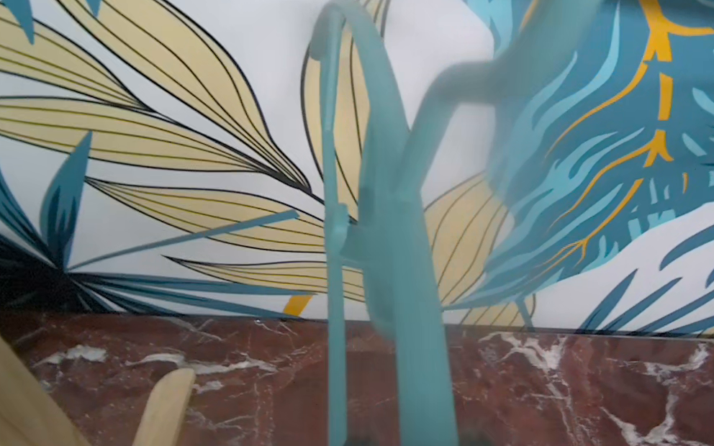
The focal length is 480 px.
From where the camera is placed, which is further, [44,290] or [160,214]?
[44,290]

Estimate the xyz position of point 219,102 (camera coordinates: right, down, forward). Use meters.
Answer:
(-0.092, -0.078, 0.338)

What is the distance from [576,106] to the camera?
1.087 ft

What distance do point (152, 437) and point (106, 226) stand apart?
165mm

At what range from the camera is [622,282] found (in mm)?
480

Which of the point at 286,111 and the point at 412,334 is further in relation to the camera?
the point at 286,111

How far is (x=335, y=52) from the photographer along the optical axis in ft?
0.927

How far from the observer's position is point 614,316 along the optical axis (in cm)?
52.1

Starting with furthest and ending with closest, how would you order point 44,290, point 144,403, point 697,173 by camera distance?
point 44,290
point 144,403
point 697,173

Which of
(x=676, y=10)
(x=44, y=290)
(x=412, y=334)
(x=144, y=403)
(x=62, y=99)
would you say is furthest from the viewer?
(x=44, y=290)

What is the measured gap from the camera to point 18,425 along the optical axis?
23.7cm

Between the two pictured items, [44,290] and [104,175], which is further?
[44,290]

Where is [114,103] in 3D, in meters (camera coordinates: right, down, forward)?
(-0.160, -0.076, 0.341)

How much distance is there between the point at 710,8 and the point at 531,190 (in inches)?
6.85

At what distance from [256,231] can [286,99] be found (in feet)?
0.436

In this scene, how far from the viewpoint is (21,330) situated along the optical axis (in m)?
0.490

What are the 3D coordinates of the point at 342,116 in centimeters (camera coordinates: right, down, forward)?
(-0.9, -7.2, 34.1)

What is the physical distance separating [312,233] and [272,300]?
0.104m

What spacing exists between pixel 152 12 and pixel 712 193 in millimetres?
451

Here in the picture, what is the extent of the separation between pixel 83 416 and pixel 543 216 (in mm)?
422

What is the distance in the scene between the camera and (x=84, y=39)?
0.308 meters

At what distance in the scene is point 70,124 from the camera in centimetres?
35.4

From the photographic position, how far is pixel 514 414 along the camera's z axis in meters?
0.466
